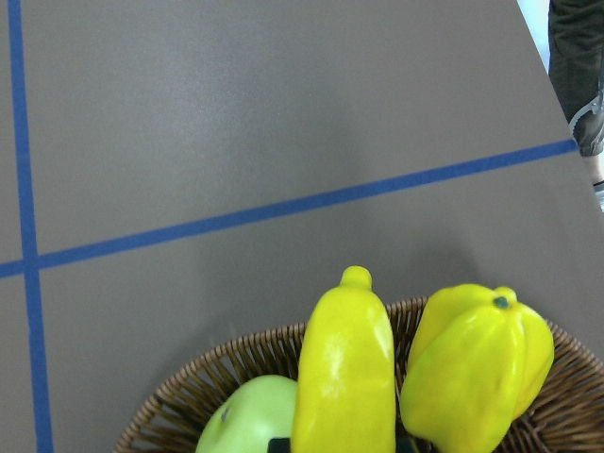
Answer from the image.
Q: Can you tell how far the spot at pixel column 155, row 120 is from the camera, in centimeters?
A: 32.5 cm.
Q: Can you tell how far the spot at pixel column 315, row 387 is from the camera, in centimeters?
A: 12.4 cm.
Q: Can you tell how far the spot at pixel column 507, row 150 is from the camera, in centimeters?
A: 32.2 cm.
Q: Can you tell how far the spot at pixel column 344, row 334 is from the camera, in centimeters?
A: 12.9 cm.
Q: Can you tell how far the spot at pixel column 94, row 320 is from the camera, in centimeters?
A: 29.0 cm.
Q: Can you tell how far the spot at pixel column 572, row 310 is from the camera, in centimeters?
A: 29.4 cm.
